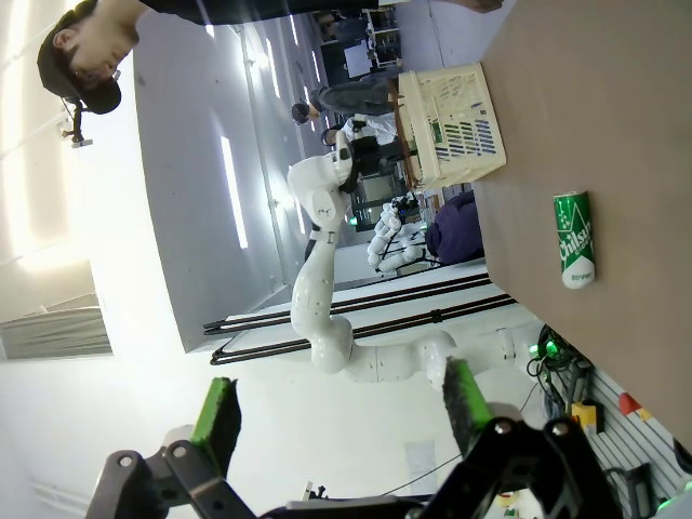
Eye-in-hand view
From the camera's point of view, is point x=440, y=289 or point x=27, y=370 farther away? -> point x=27, y=370
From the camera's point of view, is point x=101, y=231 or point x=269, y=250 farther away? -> point x=269, y=250
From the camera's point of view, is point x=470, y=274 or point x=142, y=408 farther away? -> point x=142, y=408
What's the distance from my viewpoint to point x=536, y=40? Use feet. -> 1.6
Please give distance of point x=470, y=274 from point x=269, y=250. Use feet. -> 8.7
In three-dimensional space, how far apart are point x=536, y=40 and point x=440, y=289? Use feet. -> 4.5
